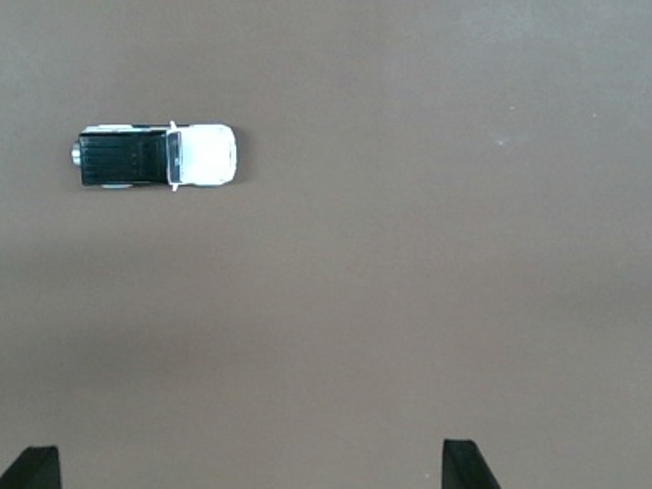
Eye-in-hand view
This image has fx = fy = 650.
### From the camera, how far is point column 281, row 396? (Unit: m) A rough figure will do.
~0.60 m

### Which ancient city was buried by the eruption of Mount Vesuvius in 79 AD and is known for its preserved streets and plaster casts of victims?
The city was Pompeii.

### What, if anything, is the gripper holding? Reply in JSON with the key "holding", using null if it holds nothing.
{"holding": null}

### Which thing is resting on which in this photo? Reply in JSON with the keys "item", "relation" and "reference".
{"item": "toy car", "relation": "on", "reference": "plain brownish-grey surface"}

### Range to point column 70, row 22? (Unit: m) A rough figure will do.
~0.53 m

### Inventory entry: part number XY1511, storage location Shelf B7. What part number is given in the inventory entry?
The part number is XY1511.

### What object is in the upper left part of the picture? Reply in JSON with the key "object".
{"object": "toy car"}

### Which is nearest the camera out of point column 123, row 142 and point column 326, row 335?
point column 123, row 142

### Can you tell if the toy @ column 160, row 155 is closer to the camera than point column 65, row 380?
yep

